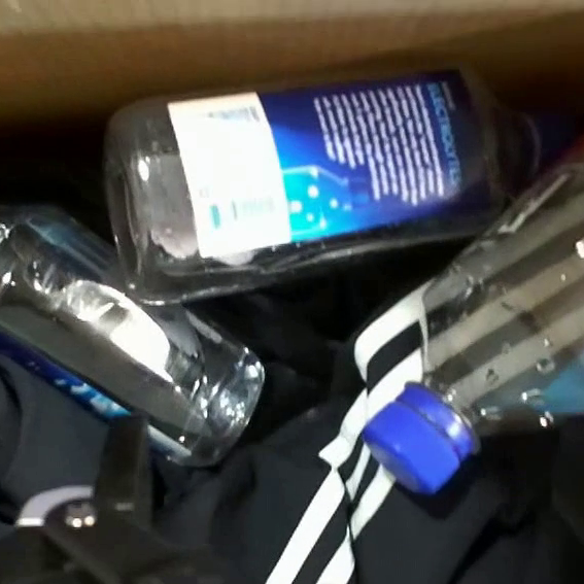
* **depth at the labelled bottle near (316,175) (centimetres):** 24.3
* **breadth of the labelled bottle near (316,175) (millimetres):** 58
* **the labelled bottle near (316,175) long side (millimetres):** 136
